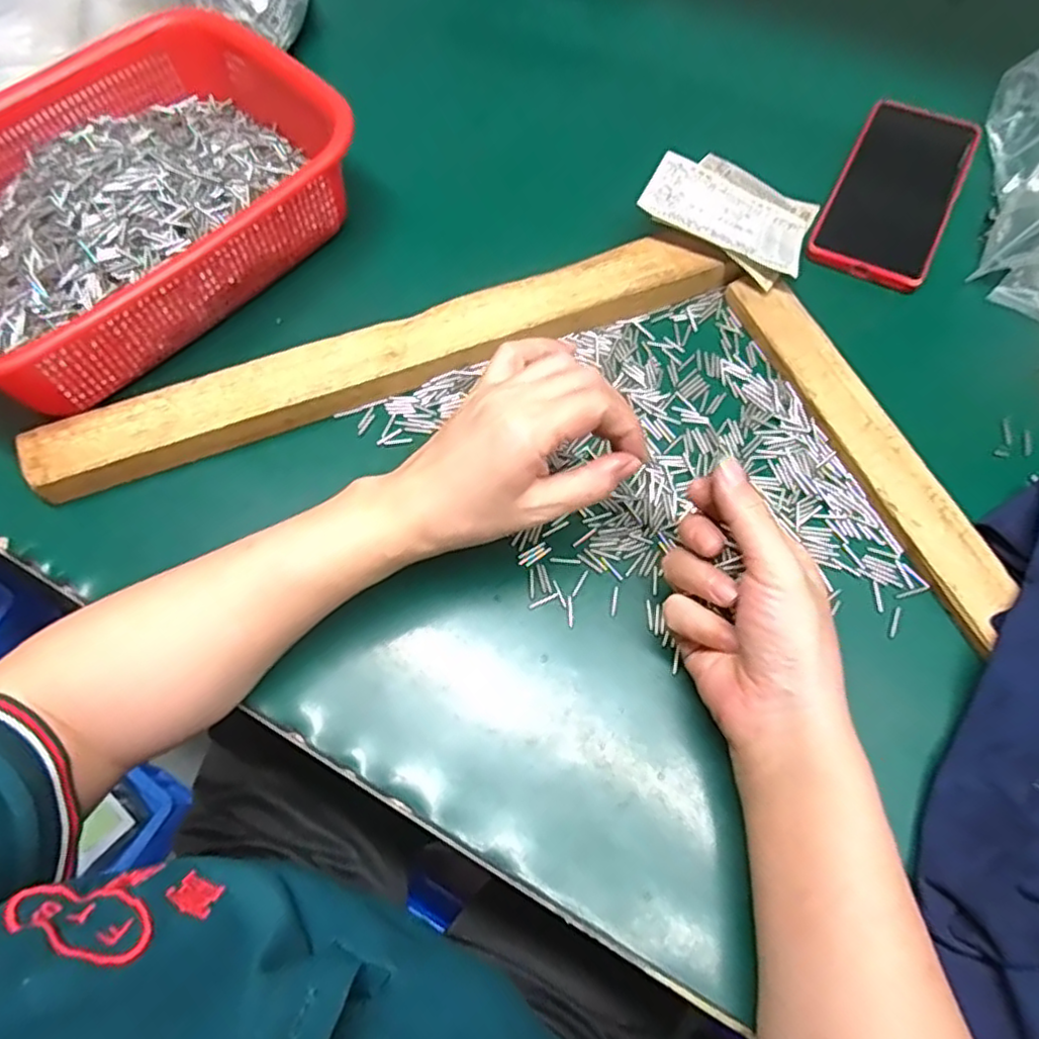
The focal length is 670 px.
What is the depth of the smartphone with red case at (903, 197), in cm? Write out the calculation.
Endpoints: (925, 110), (858, 277)
Actual size ≈ 12.7 cm
Size in pixels = sqrt((925 - 858)^2 + (277 - 110)^2) = 180 px
Depth = focal length * actual size / size in pixels = 670 * 12.7 / 180 = 47.3 cm
